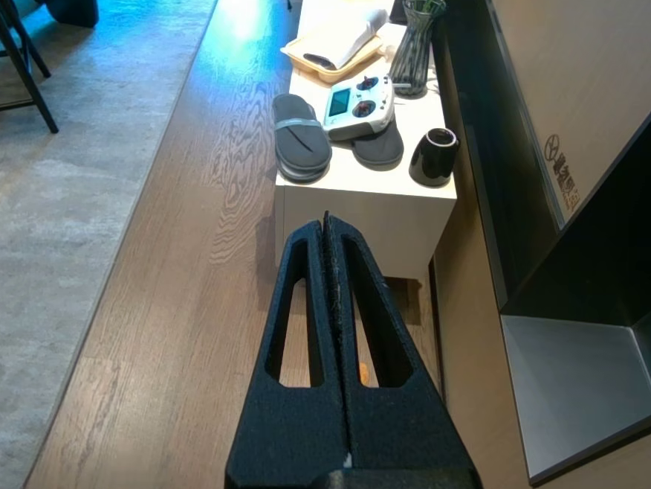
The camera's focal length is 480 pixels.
Question: Which one is less deep in the scene, point (589, 173) or point (441, 192)?
Answer: Point (589, 173).

Question: Which one is less deep in the scene, point (92, 336) or point (504, 400)?
Answer: Point (504, 400).

Question: Which one is less deep in the scene, point (441, 266) or point (120, 467)?
Answer: Point (120, 467).

Question: How far off is point (240, 82) from whoever took this picture? Answer in m.
Answer: 1.902 m.

Question: Can you measure point (120, 467) to point (589, 173)? Answer in m.
Answer: 1.041 m.

Question: Distance between point (240, 82) and point (504, 400) please
Answer in m.
Answer: 1.558 m.

